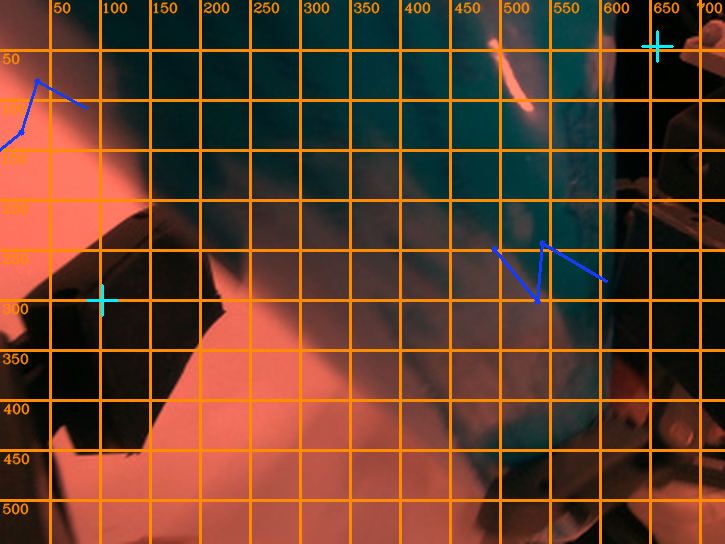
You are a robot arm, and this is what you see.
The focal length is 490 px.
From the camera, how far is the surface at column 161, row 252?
It's roughly 8.1 cm from the lens.

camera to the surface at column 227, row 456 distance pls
It's about 18.6 cm away.

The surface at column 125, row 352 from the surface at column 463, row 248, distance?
Best guess: 5.0 cm.

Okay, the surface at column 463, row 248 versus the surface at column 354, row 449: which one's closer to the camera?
The surface at column 463, row 248, by the look of it.

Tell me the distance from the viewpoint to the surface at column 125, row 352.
7.2 cm, roughly.

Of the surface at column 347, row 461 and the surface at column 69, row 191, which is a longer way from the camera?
The surface at column 347, row 461, it's more distant.

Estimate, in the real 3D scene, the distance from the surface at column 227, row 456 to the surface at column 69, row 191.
About 12.0 cm.

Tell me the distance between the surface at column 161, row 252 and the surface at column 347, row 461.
About 17.6 cm apart.

